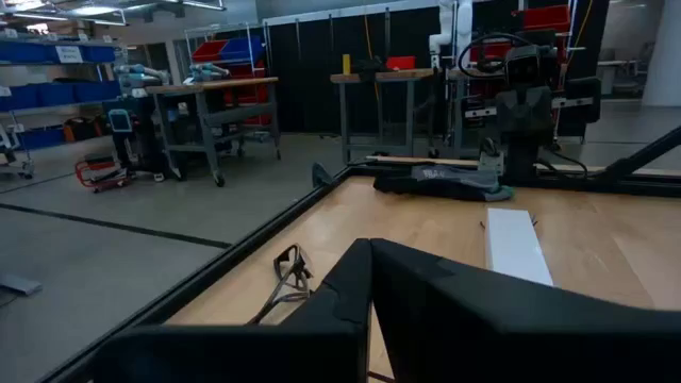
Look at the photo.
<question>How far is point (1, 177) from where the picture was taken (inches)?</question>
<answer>164.0in</answer>
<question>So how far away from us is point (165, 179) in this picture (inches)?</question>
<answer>149.9in</answer>
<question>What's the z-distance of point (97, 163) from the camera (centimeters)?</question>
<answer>379.7cm</answer>
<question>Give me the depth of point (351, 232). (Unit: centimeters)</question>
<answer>53.9cm</answer>
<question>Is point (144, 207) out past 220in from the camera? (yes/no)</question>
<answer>No</answer>
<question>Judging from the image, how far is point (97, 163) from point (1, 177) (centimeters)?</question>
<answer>148.5cm</answer>
